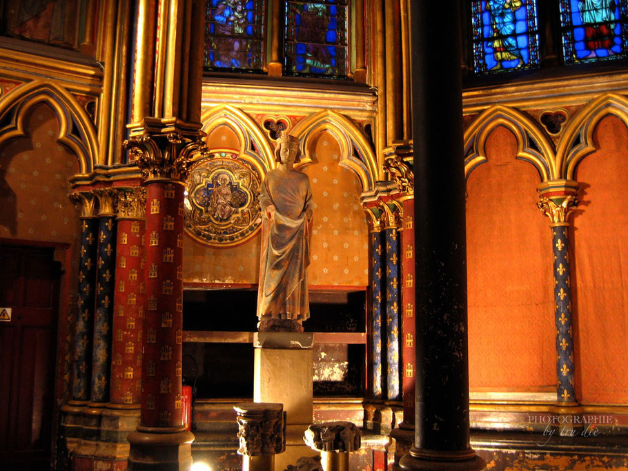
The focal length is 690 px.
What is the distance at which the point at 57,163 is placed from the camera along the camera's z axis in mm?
8711

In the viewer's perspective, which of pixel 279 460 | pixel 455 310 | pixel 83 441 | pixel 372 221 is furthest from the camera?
pixel 372 221

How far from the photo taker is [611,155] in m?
8.63

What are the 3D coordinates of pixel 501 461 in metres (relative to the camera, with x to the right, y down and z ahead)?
(2.16, 2.60, 7.94)

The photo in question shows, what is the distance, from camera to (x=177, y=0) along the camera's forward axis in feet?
24.5

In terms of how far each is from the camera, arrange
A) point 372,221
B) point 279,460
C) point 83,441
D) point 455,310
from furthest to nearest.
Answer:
point 372,221 → point 83,441 → point 279,460 → point 455,310

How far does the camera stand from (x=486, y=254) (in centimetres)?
894

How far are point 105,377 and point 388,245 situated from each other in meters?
3.98

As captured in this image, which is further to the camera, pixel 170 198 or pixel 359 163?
pixel 359 163

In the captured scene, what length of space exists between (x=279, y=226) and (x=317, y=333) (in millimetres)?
2280

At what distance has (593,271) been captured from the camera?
8516 mm

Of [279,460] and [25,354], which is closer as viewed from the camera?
[279,460]

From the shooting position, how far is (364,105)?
974 cm

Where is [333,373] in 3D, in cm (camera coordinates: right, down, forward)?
(28, 196, 977)

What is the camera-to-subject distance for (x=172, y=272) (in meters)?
6.99

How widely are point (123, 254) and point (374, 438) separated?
12.6ft

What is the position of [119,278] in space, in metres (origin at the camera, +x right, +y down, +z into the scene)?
(-2.37, 0.53, 8.39)

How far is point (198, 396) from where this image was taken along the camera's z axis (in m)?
9.27

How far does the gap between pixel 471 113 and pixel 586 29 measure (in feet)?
6.36

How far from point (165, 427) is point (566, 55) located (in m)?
6.96

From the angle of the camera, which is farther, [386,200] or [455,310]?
[386,200]

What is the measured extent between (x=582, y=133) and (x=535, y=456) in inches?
158

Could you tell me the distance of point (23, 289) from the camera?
8367 mm
